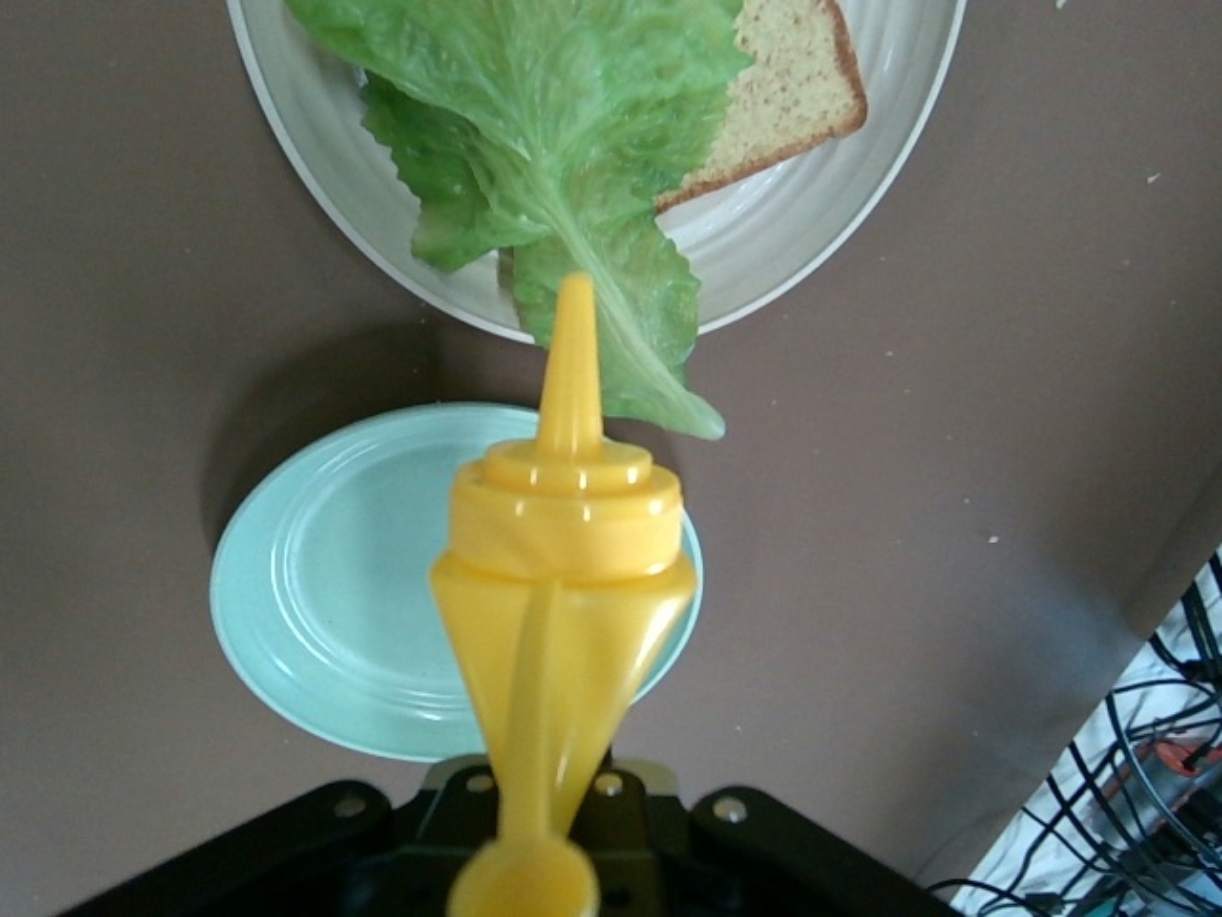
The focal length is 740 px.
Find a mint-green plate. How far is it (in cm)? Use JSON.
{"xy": [325, 612], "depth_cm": 32.0}
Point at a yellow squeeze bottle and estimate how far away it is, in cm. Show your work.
Position in the image: (562, 581)
Edge pixels: (439, 603), (693, 589)
Size in the image = √((693 - 439)² + (603 - 589)²) = 254 px
Real size ≈ 4.2 cm
Distance = focal length × real size / size in the image = 740 × 4.2 / 254 = 12.2 cm
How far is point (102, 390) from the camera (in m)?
0.256
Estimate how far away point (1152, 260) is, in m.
0.302
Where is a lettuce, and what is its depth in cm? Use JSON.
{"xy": [537, 123], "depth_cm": 19.3}
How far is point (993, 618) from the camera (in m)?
0.414
